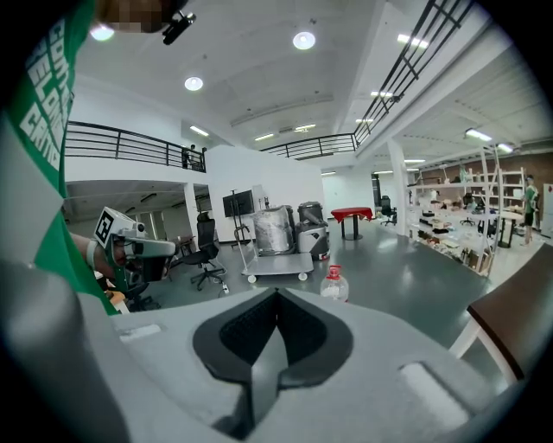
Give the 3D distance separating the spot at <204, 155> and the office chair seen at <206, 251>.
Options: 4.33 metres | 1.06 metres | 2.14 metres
4.33 metres
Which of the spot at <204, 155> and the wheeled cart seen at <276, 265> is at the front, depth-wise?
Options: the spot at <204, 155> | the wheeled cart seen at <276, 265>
the wheeled cart seen at <276, 265>
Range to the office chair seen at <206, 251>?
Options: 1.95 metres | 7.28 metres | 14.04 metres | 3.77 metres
1.95 metres
